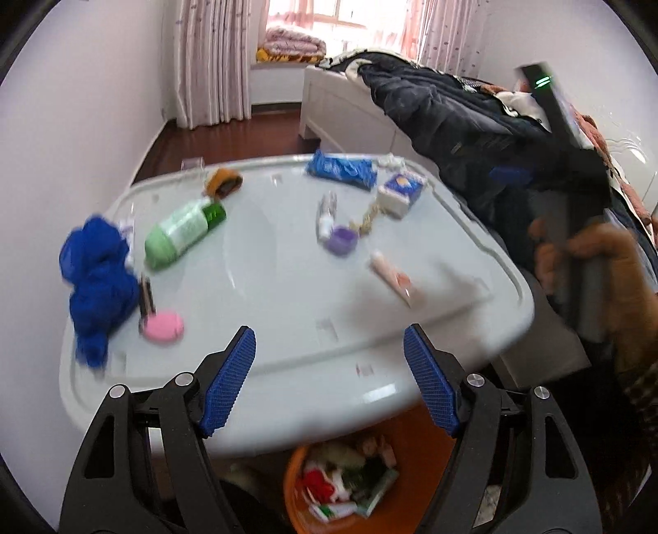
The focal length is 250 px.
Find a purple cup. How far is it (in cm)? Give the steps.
Pixel: (341, 240)
Edges: (334, 254), (350, 228)
Size in the image = √((350 − 334)² + (254 − 228)²) = 31 px
Real size ≈ 3.9 cm
Distance from the camera = focal length × real size / size in the image = 250 × 3.9 / 31 = 31.5 cm
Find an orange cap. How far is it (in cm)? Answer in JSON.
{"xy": [222, 181], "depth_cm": 34.0}
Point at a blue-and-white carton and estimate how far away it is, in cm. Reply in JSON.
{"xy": [401, 189], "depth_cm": 38.0}
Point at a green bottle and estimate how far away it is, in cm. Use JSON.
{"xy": [181, 230], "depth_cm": 26.4}
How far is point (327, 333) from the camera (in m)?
0.24
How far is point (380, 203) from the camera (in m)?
0.38
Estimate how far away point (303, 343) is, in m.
0.23
